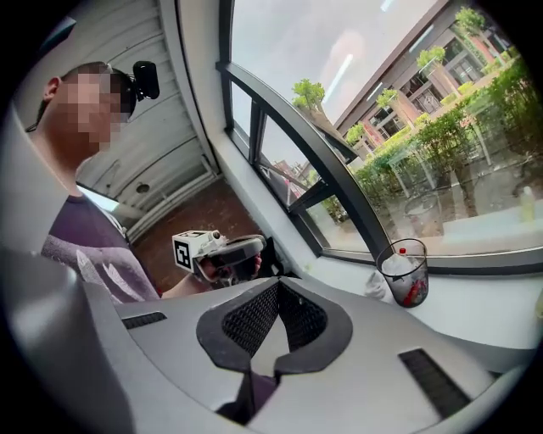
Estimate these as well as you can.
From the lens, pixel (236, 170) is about 132 cm away.
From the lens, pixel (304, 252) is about 133 cm away.
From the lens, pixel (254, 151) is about 113 cm away.
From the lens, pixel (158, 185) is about 161 cm away.
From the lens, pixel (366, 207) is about 57 cm away.
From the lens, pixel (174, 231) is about 195 cm away.
